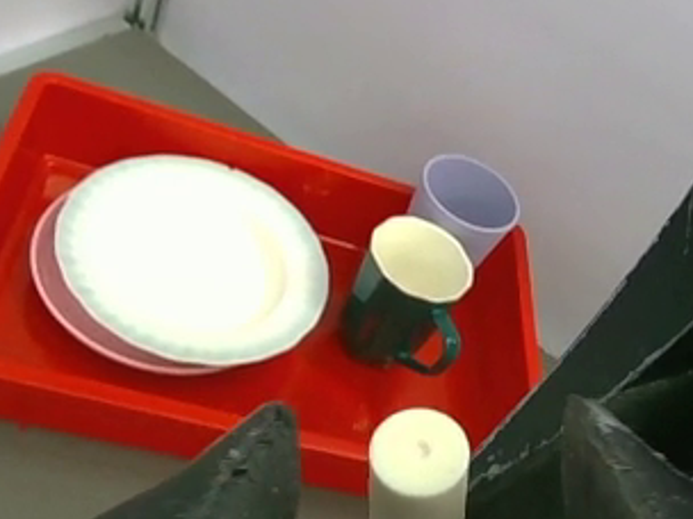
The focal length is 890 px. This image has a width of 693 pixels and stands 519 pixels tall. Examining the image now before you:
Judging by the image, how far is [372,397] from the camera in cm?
72.6

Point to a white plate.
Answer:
(188, 256)

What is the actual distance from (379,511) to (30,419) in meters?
0.518

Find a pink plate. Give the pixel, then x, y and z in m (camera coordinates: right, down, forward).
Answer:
(58, 294), at (-0.202, 0.026, 0.646)

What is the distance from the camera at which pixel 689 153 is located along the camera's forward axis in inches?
28.03

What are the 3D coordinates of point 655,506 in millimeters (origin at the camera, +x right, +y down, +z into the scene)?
(33, 27, 92)

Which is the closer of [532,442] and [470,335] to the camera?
[532,442]

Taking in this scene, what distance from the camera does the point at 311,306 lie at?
70.7 cm

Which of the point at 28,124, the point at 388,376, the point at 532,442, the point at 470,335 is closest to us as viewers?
the point at 532,442

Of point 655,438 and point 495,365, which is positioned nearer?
point 655,438

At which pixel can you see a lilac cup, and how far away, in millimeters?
[468, 203], 768 millimeters

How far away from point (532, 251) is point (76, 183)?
0.413 m

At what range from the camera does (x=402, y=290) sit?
0.661m

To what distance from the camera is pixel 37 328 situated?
662 mm

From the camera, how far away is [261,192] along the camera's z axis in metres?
0.765

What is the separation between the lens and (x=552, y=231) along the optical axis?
0.820m

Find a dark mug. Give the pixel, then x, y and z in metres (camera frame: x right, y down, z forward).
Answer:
(406, 301), at (0.046, 0.032, 0.667)

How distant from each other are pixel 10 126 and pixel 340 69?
0.324 metres

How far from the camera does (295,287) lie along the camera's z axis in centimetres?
71.8

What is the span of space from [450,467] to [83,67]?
84.4 centimetres

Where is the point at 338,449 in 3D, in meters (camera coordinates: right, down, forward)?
(-0.005, 0.127, 0.591)
